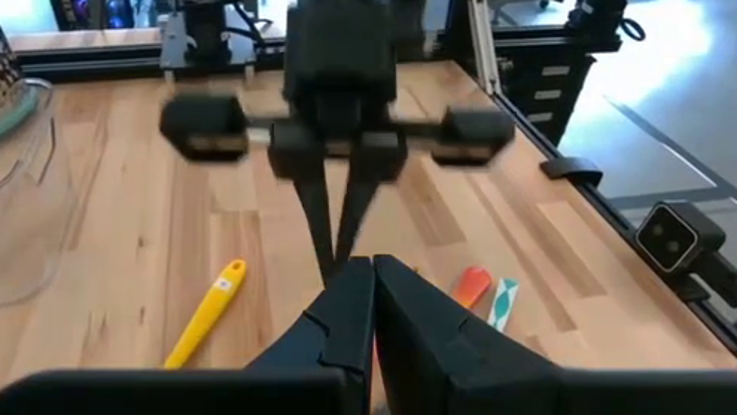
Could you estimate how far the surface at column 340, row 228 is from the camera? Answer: The range from the camera to the surface at column 340, row 228 is 0.258 metres.
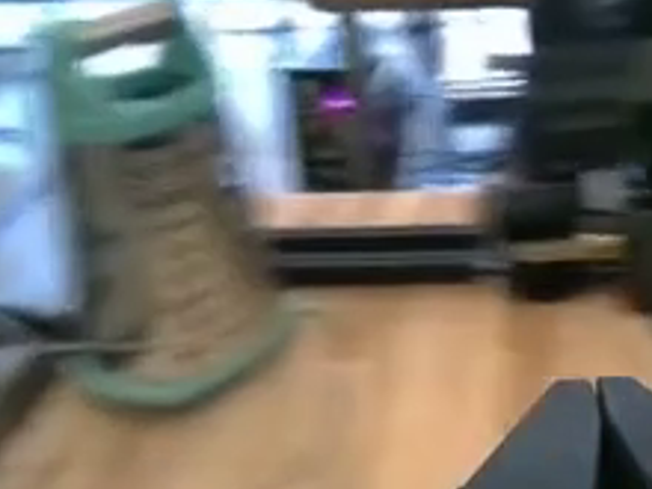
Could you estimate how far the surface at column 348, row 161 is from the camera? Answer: The range from the camera to the surface at column 348, row 161 is 2.304 metres.
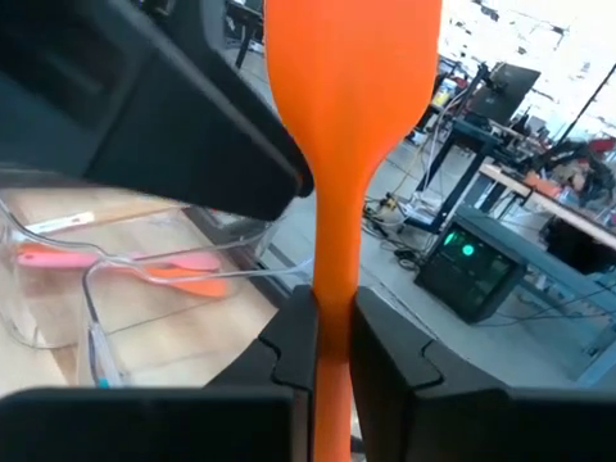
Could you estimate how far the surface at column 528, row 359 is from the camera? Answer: The range from the camera to the surface at column 528, row 359 is 2.570 metres.
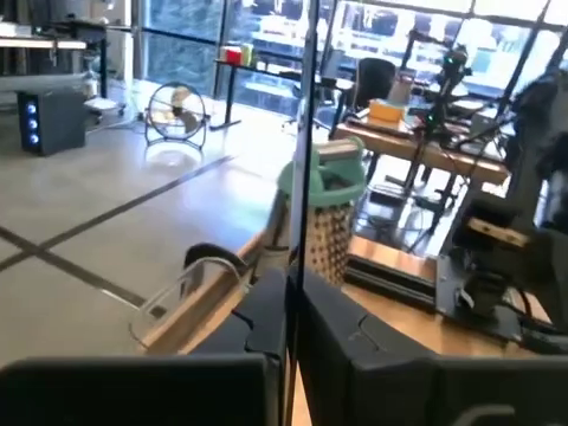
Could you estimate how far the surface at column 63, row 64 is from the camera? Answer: The range from the camera to the surface at column 63, row 64 is 3.202 metres.
